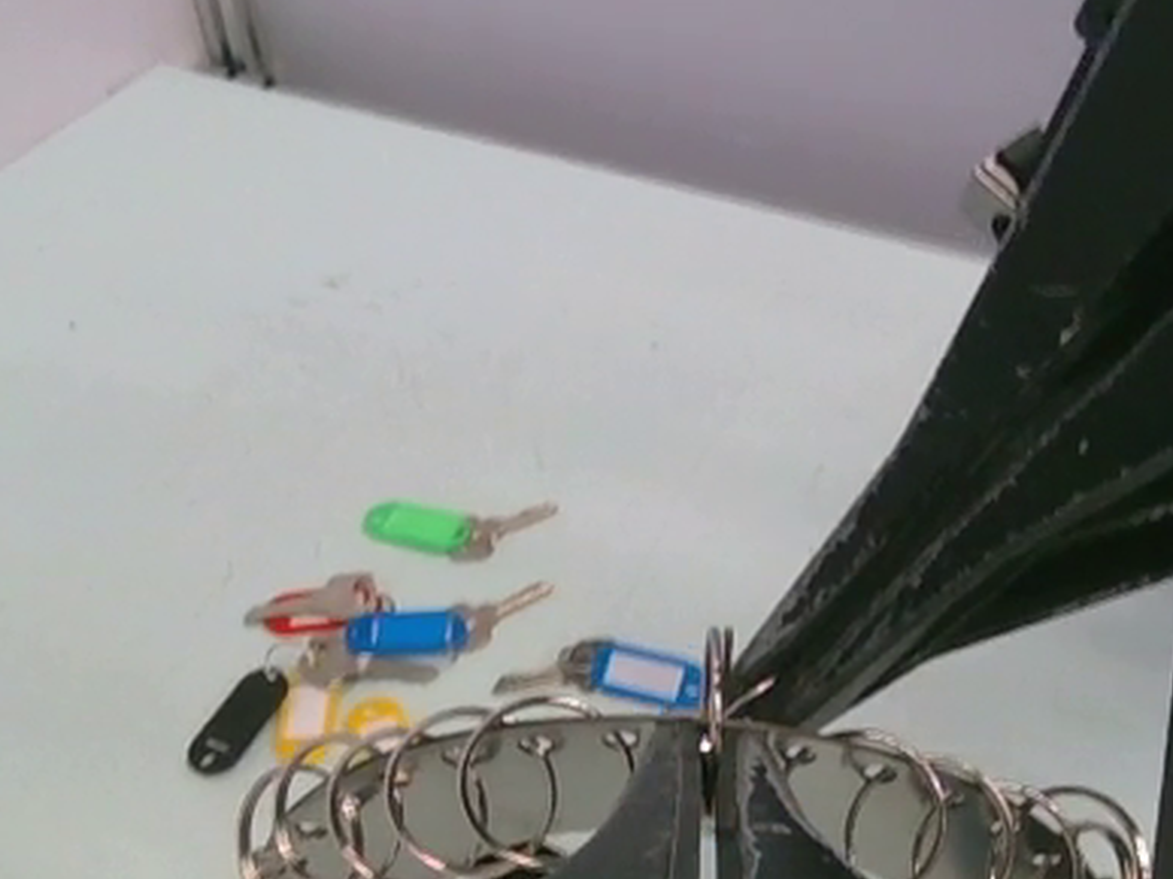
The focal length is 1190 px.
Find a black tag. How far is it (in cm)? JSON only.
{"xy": [259, 692], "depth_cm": 45.7}
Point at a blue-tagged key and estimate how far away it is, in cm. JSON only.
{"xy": [607, 668], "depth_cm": 47.6}
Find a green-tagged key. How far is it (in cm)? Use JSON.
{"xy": [413, 525], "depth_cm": 52.2}
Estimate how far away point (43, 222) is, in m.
0.662
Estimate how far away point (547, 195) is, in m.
0.711
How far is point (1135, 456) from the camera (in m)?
0.130
